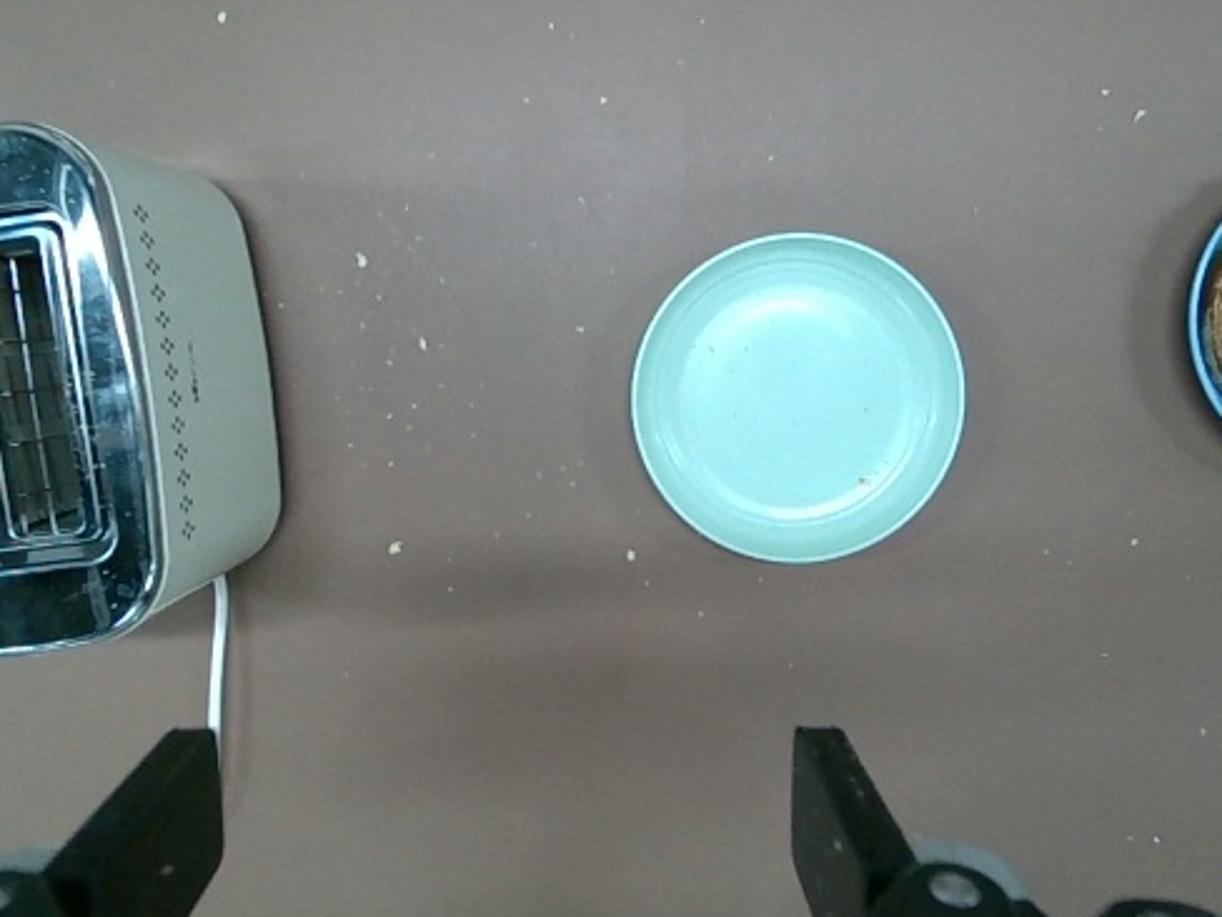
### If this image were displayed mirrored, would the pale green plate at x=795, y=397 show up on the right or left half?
left

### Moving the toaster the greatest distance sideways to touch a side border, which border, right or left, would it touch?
right

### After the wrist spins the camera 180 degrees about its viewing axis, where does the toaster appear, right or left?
right

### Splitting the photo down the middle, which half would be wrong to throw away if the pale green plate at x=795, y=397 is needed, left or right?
right

